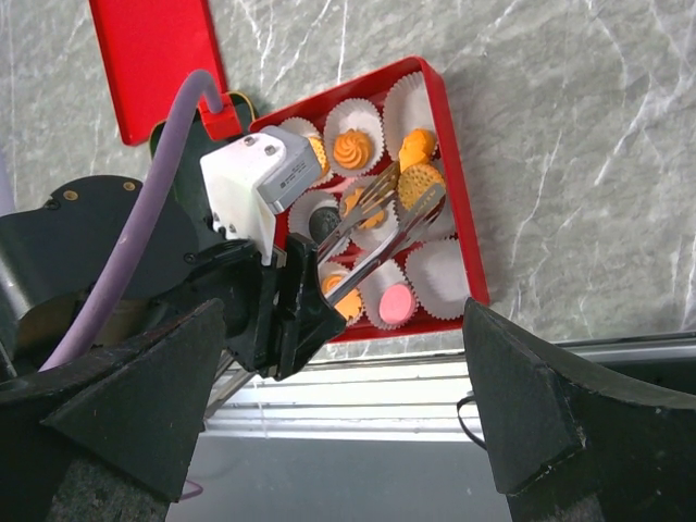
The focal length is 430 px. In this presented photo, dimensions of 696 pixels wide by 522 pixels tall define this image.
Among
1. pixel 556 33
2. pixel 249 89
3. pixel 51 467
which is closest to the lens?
pixel 51 467

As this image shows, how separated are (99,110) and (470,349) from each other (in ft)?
2.33

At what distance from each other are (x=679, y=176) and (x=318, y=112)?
1.116 feet

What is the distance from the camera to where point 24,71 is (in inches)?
28.02

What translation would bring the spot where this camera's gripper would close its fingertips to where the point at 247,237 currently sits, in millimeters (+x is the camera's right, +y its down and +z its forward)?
(-60, -31, 105)

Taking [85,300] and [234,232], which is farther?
[234,232]

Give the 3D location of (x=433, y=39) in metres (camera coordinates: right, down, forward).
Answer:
(0.076, -0.217, 0.421)

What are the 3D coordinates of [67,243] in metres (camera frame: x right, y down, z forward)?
(-0.100, -0.005, 0.147)

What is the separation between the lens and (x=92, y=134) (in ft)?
2.15

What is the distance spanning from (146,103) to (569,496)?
0.67 metres

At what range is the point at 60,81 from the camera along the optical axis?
2.214ft

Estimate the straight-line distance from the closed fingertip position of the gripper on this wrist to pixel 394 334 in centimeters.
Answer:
28.3

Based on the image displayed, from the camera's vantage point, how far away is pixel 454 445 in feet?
1.52

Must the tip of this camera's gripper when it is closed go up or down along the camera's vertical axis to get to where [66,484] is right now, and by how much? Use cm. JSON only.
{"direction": "down", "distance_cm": 2.0}

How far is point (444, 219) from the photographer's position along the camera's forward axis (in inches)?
16.15

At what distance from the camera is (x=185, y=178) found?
1.903ft

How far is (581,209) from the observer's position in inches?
15.12

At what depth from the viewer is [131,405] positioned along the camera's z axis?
90 mm

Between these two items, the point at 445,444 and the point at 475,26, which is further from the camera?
the point at 445,444

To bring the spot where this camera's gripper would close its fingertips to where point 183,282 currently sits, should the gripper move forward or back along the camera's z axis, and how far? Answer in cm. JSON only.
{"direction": "forward", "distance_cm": 1.9}

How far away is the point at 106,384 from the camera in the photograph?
81 millimetres

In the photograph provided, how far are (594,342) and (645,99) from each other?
21.5 centimetres

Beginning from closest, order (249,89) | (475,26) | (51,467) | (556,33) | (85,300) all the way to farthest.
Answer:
1. (51,467)
2. (85,300)
3. (556,33)
4. (475,26)
5. (249,89)

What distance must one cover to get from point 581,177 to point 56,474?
414mm

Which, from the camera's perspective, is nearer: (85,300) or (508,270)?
(85,300)

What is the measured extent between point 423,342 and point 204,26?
0.47 metres

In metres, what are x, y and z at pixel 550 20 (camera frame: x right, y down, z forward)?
(0.173, -0.212, 0.375)
